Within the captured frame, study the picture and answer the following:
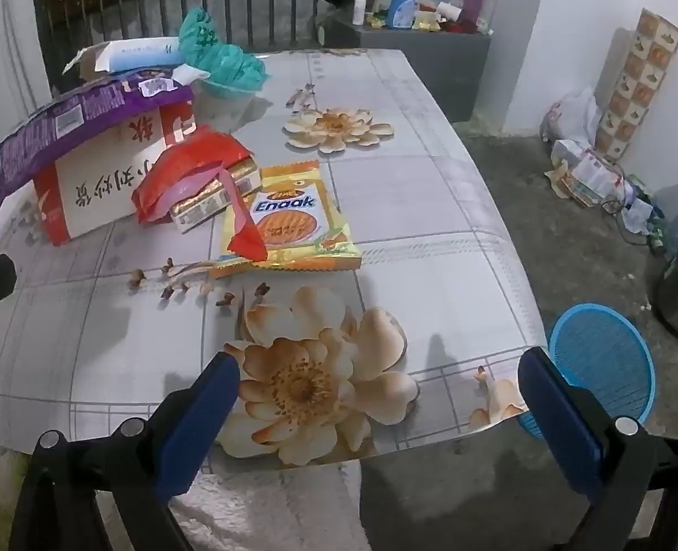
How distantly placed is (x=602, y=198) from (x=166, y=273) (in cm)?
130.5

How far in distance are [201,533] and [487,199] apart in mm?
327

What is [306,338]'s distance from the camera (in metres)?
0.192

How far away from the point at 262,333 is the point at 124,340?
0.094m

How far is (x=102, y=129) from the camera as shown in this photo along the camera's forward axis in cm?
19.1

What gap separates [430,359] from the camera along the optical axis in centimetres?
18.5

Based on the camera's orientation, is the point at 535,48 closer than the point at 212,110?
No

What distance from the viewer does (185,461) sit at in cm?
7.0

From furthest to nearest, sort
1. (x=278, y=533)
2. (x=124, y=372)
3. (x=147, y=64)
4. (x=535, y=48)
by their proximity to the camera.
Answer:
1. (x=535, y=48)
2. (x=147, y=64)
3. (x=124, y=372)
4. (x=278, y=533)

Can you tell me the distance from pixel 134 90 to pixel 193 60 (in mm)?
74

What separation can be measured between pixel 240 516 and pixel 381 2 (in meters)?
1.481

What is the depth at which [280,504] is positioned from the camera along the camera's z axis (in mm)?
157

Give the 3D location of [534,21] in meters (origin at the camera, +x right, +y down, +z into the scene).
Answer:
(0.677, -0.916, 0.841)

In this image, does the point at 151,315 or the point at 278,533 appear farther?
the point at 151,315

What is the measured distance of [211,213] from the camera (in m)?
0.245

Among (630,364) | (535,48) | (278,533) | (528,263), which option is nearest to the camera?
(278,533)

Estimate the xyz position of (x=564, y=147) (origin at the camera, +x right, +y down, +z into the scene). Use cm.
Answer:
(86.3, -49.6, 106.5)

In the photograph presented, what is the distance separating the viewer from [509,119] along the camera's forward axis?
1197 millimetres

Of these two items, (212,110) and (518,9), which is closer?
(212,110)

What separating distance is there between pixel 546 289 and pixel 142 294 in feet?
2.861

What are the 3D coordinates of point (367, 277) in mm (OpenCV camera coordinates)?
(18, 1, 220)

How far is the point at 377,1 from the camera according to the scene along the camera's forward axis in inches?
40.61

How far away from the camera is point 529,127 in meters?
1.241
